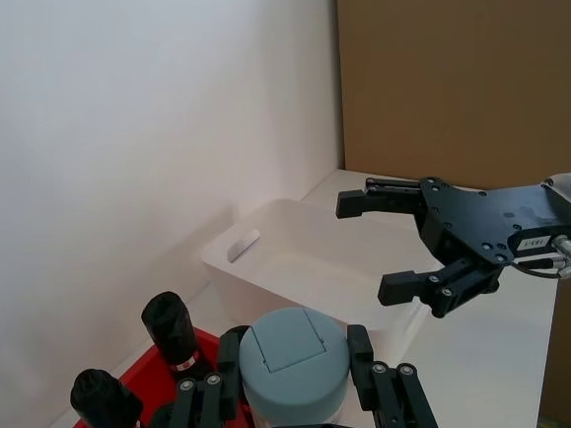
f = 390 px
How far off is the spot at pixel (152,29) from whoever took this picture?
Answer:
Approximately 0.493m.
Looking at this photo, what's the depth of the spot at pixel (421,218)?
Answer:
I'd estimate 0.272m.
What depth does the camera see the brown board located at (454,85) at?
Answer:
Looks like 0.766m.
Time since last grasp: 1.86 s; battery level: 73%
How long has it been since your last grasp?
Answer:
It has been 1.86 s since my last grasp.
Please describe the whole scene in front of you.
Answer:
In the foreground, black gripper fingers hold an object with a round grey-blue top, beside a red bin with black cylindrical items. Behind it, an empty-looking white bin sits on a pale surface against a white wall. A second black gripper with open jaws reaches in from the right, in front of a brown panel.
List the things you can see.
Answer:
Two grippers, round-topped object, white bin, red bin, black cylindrical items, brown panel, white wall
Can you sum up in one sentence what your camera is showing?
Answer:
My gripper is holding an object with a round grey-blue top near a white bin and a red bin, with another black gripper on the right.
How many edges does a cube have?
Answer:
12 edges
